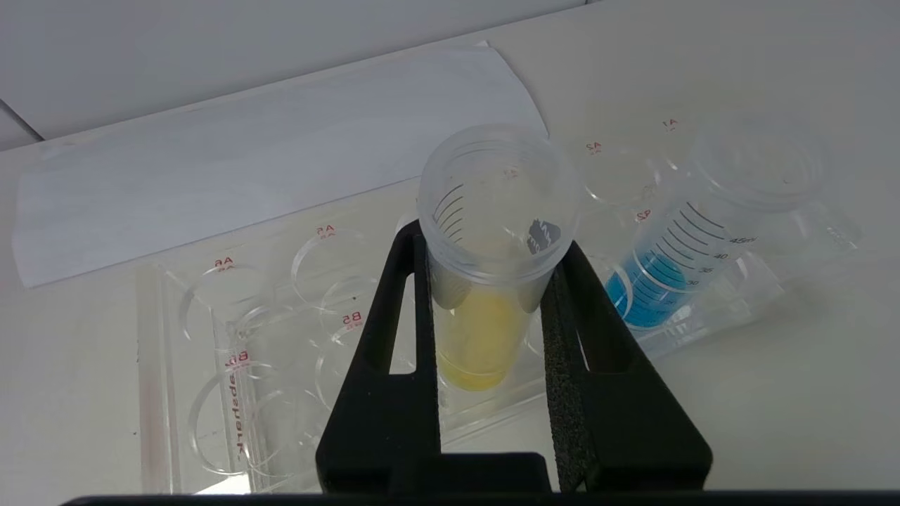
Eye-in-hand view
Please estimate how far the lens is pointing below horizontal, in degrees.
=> ~60°
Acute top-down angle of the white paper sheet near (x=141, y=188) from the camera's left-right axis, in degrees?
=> ~21°
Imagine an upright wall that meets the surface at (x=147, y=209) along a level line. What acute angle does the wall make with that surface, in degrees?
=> ~88°
